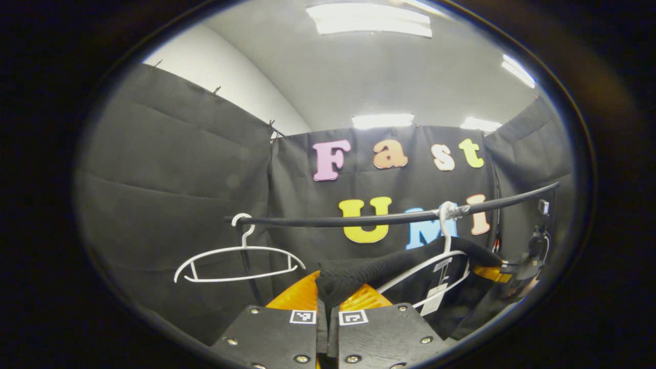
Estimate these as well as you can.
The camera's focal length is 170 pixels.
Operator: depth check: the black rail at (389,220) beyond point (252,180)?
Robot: No.
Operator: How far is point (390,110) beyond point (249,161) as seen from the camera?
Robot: 149.4 centimetres.
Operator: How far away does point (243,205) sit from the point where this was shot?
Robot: 91.5 centimetres.
